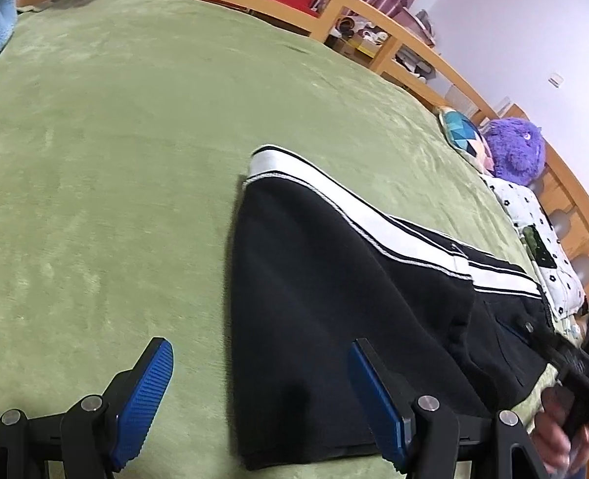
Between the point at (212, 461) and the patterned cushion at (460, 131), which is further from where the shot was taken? the patterned cushion at (460, 131)
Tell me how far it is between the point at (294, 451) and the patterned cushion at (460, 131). about 1.277 meters
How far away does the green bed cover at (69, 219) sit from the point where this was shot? about 0.176 meters
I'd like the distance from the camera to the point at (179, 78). about 0.375 meters
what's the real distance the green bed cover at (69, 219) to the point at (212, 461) about 0.193 meters
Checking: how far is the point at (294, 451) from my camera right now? about 0.140 meters
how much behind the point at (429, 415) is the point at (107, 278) about 0.101 meters
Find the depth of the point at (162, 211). about 0.223 meters
